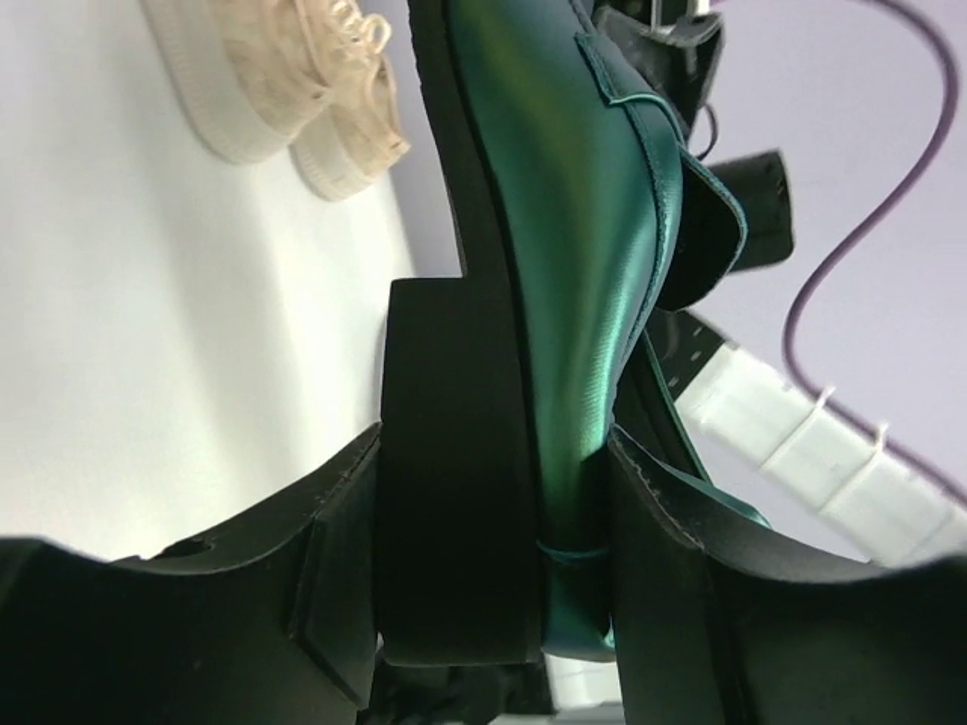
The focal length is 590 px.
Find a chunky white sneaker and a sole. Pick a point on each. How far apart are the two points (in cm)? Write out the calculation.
Chunky white sneaker: pixel (257, 67), depth ≈ 39.8 cm
Sole: pixel (222, 117), depth ≈ 40.9 cm
Difference in the image plane ≈ 4.1 cm
Depth difference = 40.9 − 39.8 = 1.1 cm
Total distance = √(difference in the image plane² + depth difference²) = √(4.1² + 1.1²) = 4.2 cm
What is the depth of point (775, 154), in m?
0.348
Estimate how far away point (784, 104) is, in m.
0.621
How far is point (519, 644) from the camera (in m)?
0.124
